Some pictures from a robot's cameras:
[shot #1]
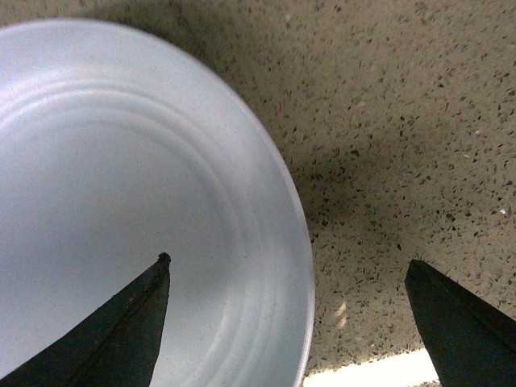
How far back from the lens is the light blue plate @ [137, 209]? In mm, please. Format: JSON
{"estimate_mm": 152}
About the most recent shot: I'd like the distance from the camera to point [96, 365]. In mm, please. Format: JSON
{"estimate_mm": 63}
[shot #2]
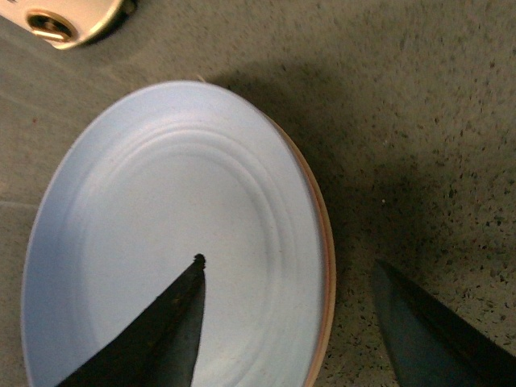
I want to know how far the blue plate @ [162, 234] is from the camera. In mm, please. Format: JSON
{"estimate_mm": 210}
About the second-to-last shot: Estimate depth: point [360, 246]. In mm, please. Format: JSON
{"estimate_mm": 144}
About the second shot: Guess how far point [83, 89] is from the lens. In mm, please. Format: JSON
{"estimate_mm": 329}
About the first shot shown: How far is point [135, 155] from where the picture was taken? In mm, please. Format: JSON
{"estimate_mm": 153}
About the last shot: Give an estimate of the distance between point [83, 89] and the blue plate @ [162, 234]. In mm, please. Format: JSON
{"estimate_mm": 216}
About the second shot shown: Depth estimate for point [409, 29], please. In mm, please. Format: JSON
{"estimate_mm": 173}
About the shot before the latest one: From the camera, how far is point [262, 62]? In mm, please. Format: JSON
{"estimate_mm": 154}
